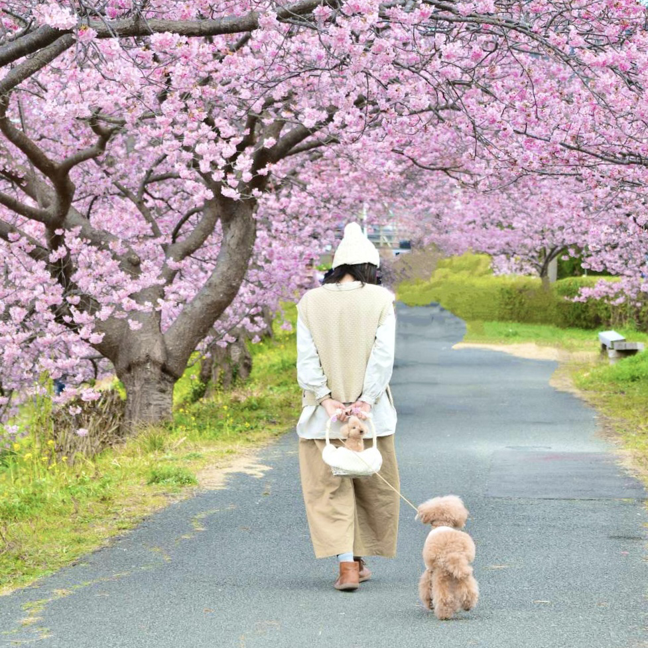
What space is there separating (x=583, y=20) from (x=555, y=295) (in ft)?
184

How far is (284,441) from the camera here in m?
24.1

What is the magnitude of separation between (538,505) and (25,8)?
18.3 feet

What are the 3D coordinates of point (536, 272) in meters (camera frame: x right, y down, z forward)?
(8.37, -2.04, 78.94)

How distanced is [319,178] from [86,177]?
23.7ft

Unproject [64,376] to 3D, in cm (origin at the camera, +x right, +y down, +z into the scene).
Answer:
(-391, 79, 3017)

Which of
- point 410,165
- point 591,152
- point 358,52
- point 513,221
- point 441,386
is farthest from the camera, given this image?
point 513,221

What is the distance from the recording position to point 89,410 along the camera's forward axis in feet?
85.1

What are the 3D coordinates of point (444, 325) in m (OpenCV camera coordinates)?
(4.54, 0.05, 75.31)

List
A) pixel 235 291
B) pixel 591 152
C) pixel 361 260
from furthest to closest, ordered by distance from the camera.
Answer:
pixel 235 291
pixel 591 152
pixel 361 260

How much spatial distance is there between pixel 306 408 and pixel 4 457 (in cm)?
1190

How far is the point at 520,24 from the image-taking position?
14039 millimetres

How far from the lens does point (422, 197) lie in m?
40.2

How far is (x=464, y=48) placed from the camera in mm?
18109

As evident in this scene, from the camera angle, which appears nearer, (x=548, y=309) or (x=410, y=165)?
(x=410, y=165)

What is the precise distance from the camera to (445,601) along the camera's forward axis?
31.2 ft

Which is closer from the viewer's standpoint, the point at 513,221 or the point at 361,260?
the point at 361,260

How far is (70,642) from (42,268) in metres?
13.4

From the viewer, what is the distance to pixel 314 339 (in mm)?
11281

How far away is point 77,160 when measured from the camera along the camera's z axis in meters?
21.1

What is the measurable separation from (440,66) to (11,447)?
36.2 ft

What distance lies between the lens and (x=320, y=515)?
11.1 metres

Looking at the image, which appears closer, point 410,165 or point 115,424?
point 115,424
